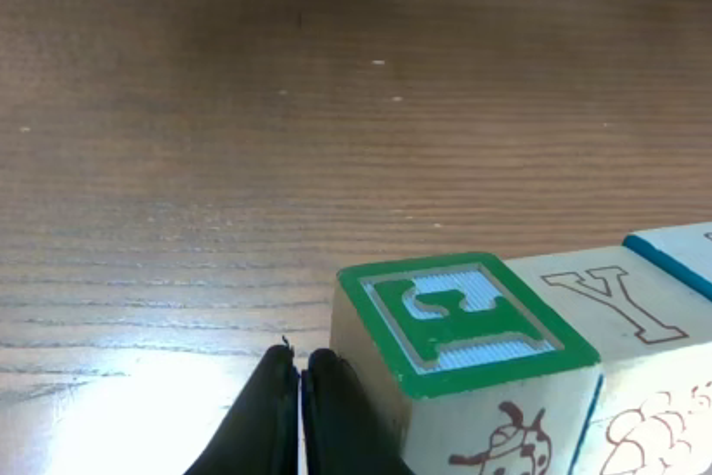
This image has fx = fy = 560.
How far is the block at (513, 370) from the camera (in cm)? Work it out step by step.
Real size ~ 3.3 cm
Edge pixels: (357, 370), (598, 370)
Apparent size = 598 - 357 = 241 px
Distance = focal length * real size / apparent size = 560 * 3.3 / 241 = 7.7 cm
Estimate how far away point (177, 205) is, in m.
0.22
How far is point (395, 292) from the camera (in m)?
0.09
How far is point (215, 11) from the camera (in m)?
0.23
